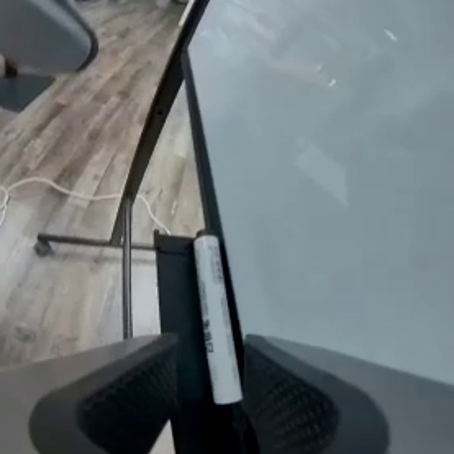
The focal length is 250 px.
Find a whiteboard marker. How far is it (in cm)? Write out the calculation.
Location: (208, 317)
Edges: (202, 234), (229, 403)
Apparent size = sqrt((229 - 202)**2 + (403 - 234)**2) = 171 px
Physical size ~ 10.9 cm
Depth = focal length * physical size / apparent size = 250 * 10.9 / 171 = 15.9 cm
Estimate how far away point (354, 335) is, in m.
0.080
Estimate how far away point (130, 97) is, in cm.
158.5
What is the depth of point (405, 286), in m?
0.067
